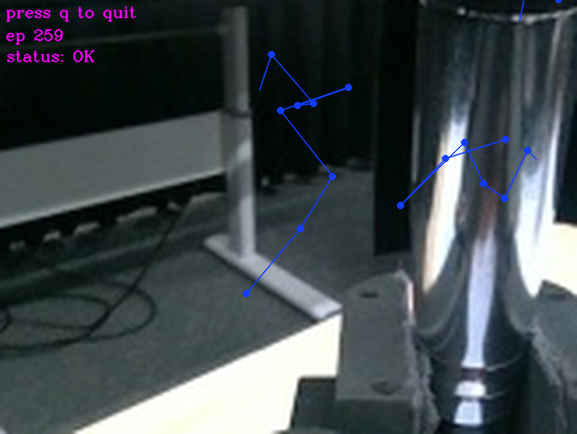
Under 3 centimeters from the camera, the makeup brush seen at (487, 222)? nope
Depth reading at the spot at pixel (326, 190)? approx. 227 centimeters
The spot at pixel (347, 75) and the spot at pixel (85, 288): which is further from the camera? the spot at pixel (347, 75)
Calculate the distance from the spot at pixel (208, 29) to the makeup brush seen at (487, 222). approx. 169 centimeters
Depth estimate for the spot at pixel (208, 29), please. approx. 171 centimeters
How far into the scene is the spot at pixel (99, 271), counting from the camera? approx. 192 centimeters
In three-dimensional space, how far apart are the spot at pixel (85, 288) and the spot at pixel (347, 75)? approx. 94 centimeters
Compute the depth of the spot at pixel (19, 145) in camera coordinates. approx. 161 centimeters
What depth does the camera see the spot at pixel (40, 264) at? approx. 196 centimeters
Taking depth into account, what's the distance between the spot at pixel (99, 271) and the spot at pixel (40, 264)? approx. 16 centimeters
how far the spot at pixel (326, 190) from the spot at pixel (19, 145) approx. 92 centimeters
